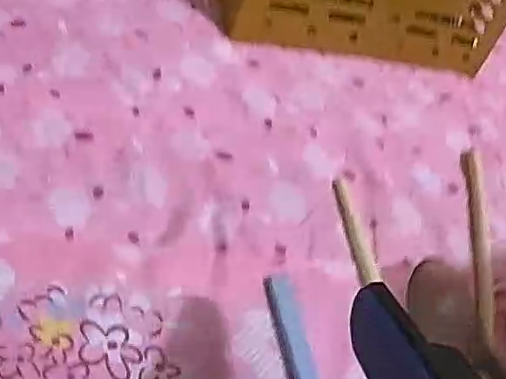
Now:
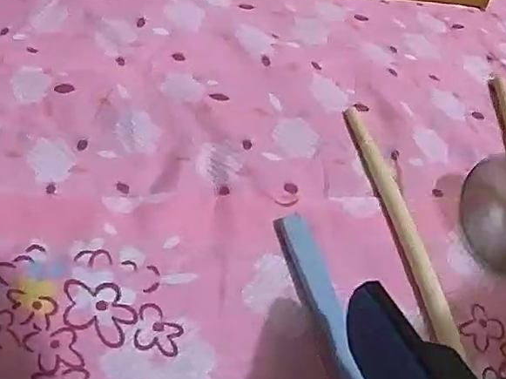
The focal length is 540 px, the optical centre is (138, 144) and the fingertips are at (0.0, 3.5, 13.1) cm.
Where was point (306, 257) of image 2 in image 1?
[288, 314]
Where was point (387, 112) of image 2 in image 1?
[371, 182]
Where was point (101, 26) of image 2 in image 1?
[120, 74]
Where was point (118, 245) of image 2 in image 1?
[127, 291]
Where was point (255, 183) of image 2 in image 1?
[250, 242]
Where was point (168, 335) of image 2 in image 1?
[167, 374]
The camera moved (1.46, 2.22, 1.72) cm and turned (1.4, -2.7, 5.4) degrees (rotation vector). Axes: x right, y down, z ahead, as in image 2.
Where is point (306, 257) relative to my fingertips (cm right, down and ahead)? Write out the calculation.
Same point in image 1: (288, 314)
Lens distortion: too large to triangulate
Depth by eye ≈ 14.3 cm
Right of the camera ≈ 4.7 cm
Down from the camera ≈ 3.1 cm
Offset = (right, down, depth) - fingertips = (4.7, 3.1, 14.3) - (0.0, 3.5, 13.1) = (4.7, -0.4, 1.2) cm
Between the fingers? maybe
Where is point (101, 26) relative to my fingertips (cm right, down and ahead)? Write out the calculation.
Same point in image 1: (120, 74)
Lens distortion: small
Corrected for the turn = (120, 74) rotated by (-1.4, 2.7, -5.4) degrees = (140, 88)
Disparity in y = 88 - 26 = 62 px
Pixels from centre = 88 - 144 = -56 px
Depth = (focal length * move down - pixels from centre * move ahead) / disparity = (540 * 2.22 - (-56) * 1.72) / 62 = (1198.8 - (-96.32)) / 62 = 1295.12 / 62 = 20.9 cm
Right of the camera = (x - centre x) * depth / focal length = (101 - 138) * 20.9 / 540 = -1.4 cm
Down from the camera = (y - centre y) * depth / focal length = (26 - 144) * 20.9 / 540 = -4.6 cm
Offset = (right, down, depth) - fingertips = (-1.4, -4.6, 20.9) - (0.0, 3.5, 13.1) = (-1.4, -8.1, 7.8) cm
Between the fingers? no
